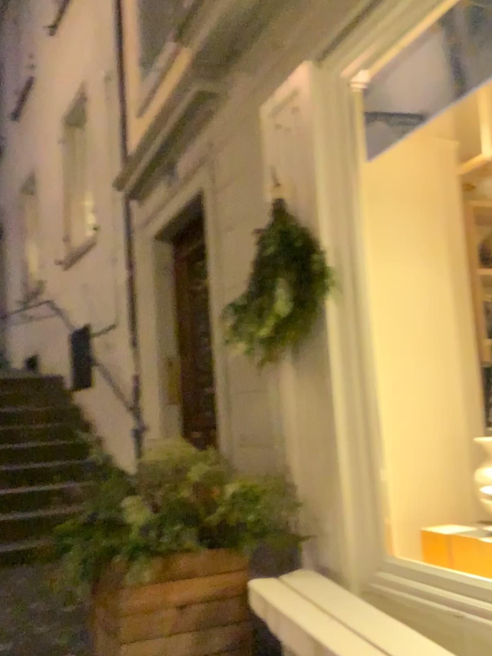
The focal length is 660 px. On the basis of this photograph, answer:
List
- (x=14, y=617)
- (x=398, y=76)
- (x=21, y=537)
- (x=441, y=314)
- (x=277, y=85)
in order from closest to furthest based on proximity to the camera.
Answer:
(x=398, y=76) < (x=441, y=314) < (x=277, y=85) < (x=14, y=617) < (x=21, y=537)

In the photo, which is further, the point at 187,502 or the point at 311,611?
the point at 187,502

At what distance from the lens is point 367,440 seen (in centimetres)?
245

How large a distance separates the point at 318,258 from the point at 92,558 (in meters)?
1.45

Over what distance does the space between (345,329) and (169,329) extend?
2393mm

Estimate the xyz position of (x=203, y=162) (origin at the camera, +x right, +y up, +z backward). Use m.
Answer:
(-0.25, 0.97, -3.89)

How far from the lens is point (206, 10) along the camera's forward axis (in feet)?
10.2

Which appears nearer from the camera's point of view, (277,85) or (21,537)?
(277,85)

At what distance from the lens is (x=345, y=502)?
2.45 metres

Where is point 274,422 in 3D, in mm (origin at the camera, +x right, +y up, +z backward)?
(131, -434, -3047)

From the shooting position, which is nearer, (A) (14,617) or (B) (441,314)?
(B) (441,314)

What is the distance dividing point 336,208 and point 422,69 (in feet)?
1.86

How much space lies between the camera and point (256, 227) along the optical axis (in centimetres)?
319

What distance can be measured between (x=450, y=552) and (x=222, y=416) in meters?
1.62

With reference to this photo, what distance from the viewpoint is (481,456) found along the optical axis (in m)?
2.65

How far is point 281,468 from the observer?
3009 mm

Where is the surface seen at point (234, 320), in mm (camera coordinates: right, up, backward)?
(-46, 30, -2632)

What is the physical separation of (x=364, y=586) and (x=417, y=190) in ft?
5.10

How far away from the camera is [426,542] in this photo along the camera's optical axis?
2.26 m

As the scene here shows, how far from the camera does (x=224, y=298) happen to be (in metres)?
3.50

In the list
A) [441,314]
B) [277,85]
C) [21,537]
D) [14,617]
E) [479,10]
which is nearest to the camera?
[479,10]

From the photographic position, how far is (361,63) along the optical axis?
2523mm

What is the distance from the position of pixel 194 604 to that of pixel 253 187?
1.89m
